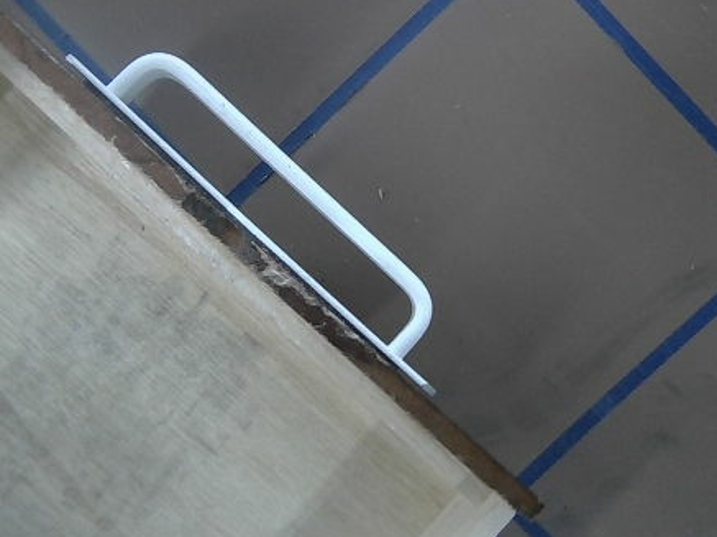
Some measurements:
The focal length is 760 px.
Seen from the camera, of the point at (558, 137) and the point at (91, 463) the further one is the point at (558, 137).
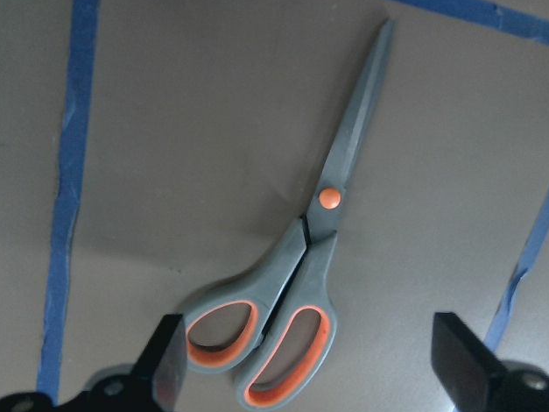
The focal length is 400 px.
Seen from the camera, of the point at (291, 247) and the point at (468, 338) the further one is the point at (291, 247).
